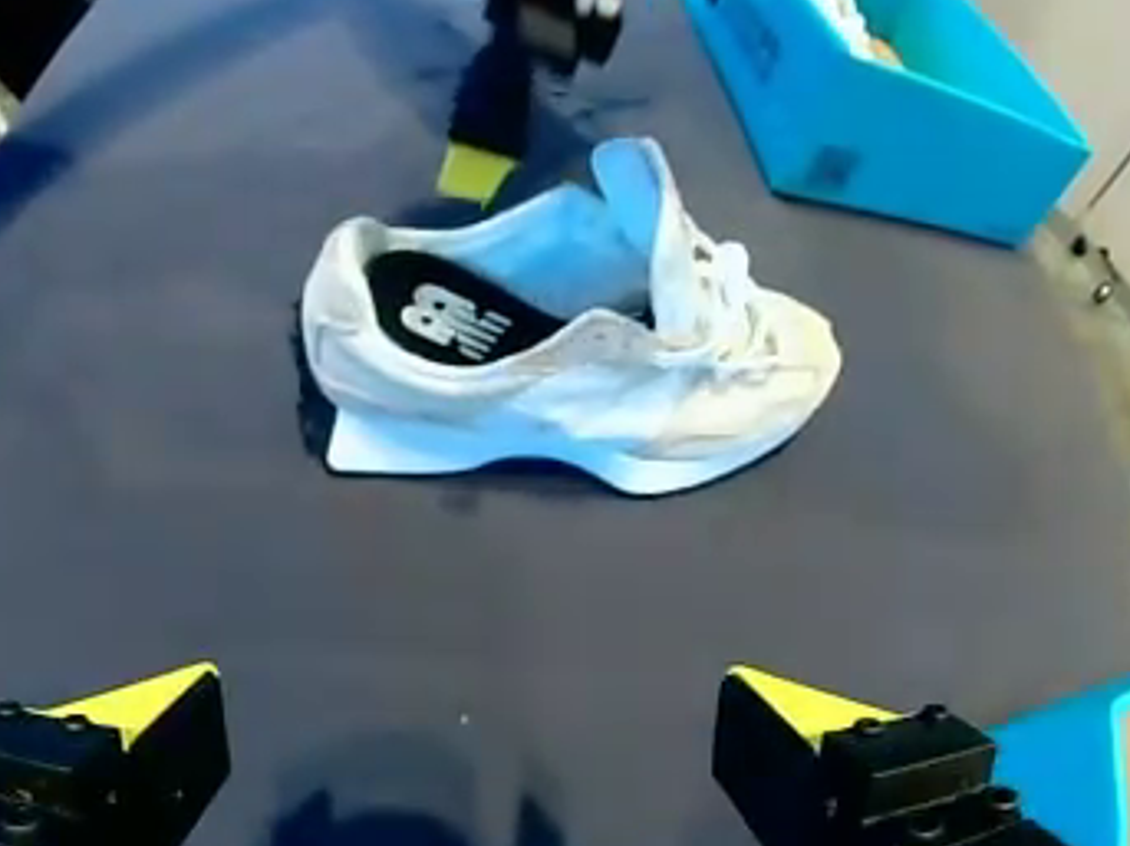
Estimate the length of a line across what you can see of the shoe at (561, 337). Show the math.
Physical size ≈ 14.6 cm
Edge pixels: (519, 201), (608, 484)
Size in pixels = sqrt((608 - 519)^2 + (484 - 201)^2) = 297 px
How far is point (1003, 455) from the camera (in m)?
0.39
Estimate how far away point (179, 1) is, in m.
0.57
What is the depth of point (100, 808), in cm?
6.3
